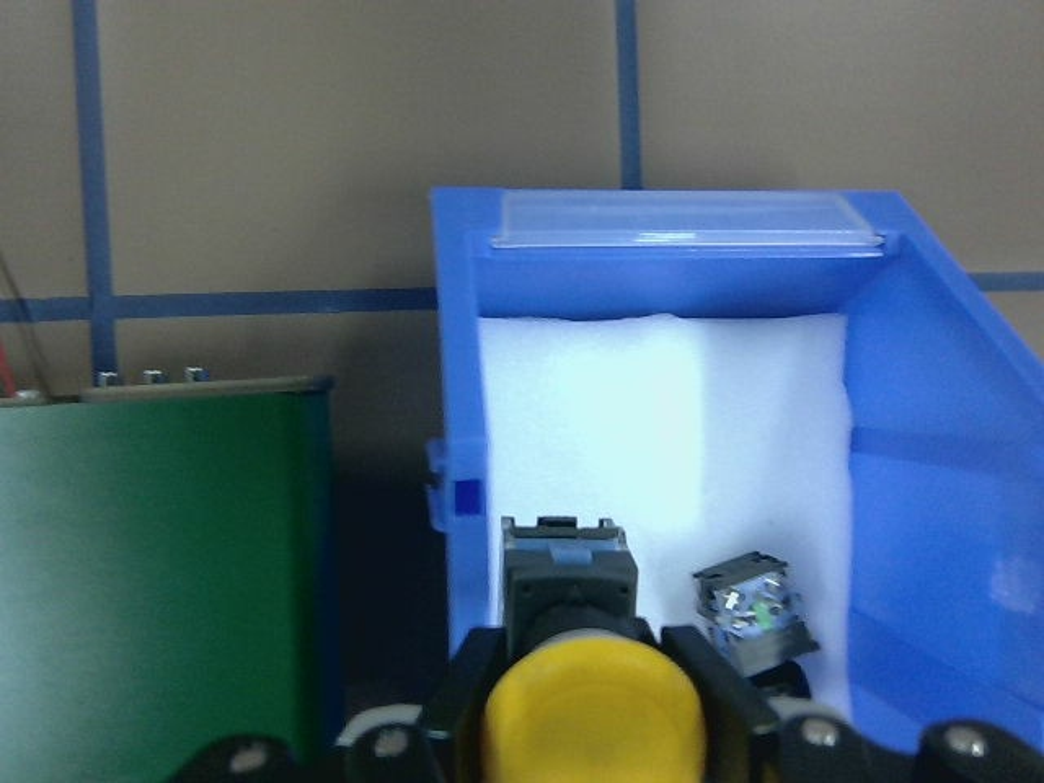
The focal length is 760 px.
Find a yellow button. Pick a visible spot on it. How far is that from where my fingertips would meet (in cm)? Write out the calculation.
Where the fingertips would meet: pixel (581, 664), depth ~ 16.0 cm
Yellow button: pixel (599, 708), depth ~ 12.5 cm
Ahead = object depth - fingertip depth = 12.5 - 16.0 = -3.5 cm
Right of the fingertips ~ 0.0 cm
Down from the fingertips ~ -0.5 cm
Distance = sqrt(ahead**2 + right**2 + down**2) = sqrt((-3.5)**2 + 0.0**2 + (-0.5)**2) = 3.5 cm
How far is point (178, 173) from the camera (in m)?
0.327
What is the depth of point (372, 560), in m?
0.342
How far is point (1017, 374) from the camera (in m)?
0.251
